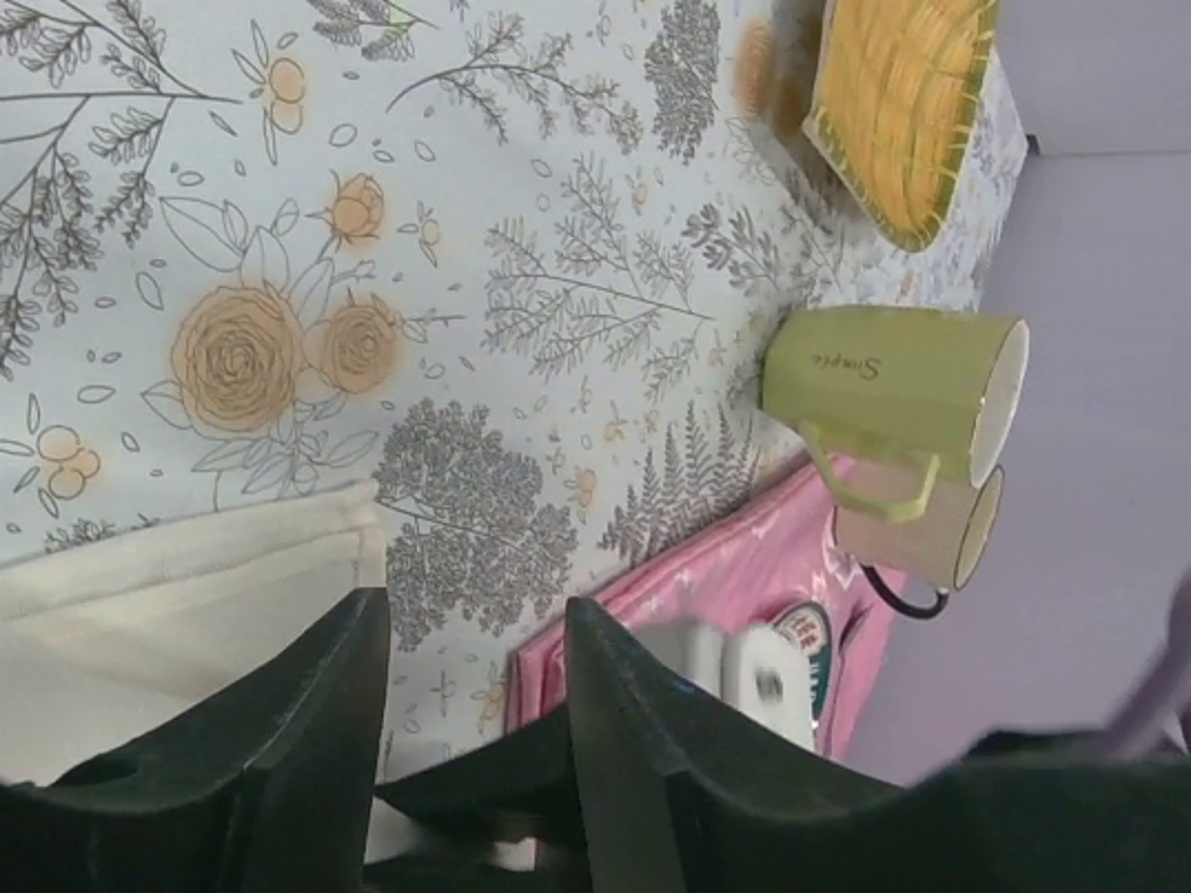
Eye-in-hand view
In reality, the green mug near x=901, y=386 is 122 mm wide.
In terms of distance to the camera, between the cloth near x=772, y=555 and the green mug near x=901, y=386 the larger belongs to the cloth.
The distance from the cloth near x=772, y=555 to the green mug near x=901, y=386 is 131 mm.
